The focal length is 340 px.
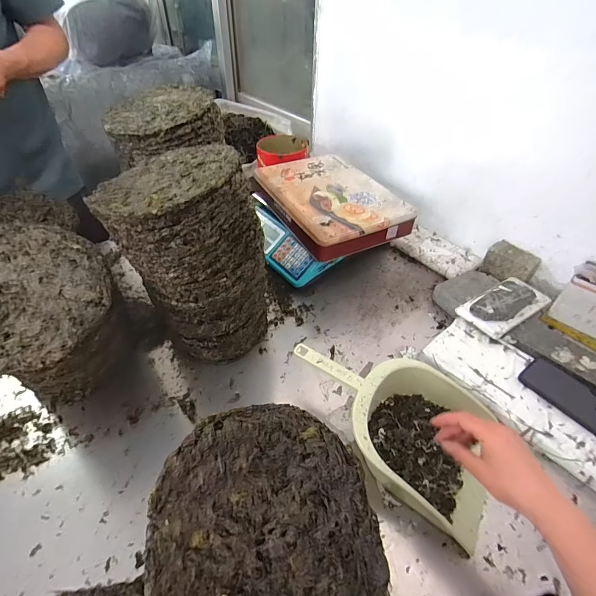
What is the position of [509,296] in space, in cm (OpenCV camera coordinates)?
(46.2, -0.4, 73.9)

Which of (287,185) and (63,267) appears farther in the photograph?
(287,185)

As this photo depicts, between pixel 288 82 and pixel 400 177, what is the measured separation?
2.262 ft

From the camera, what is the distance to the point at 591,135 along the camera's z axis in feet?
2.016

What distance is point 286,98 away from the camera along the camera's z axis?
55.77 inches

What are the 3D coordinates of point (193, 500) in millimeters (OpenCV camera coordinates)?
(-89, 173, 289)

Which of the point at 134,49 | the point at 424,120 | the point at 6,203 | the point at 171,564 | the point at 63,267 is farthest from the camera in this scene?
the point at 134,49

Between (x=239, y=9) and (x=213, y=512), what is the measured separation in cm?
180.5

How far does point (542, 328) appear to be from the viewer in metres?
0.742

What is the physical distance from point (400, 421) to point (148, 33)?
1962mm

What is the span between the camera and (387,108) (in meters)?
1.010

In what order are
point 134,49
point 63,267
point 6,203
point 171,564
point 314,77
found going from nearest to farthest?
point 171,564
point 63,267
point 6,203
point 314,77
point 134,49

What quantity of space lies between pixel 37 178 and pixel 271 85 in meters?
1.025

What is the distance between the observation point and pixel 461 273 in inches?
34.50

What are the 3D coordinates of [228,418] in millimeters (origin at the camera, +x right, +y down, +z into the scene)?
(-66, 114, 318)

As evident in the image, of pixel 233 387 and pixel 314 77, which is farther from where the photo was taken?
pixel 314 77

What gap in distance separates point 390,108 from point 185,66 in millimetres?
1096

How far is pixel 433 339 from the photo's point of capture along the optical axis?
73.2cm

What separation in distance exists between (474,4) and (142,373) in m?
1.095

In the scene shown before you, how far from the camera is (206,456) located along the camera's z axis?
298 mm

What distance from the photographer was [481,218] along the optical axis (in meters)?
0.928

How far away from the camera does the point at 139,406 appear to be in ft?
2.020

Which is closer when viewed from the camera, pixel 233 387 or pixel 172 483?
pixel 172 483
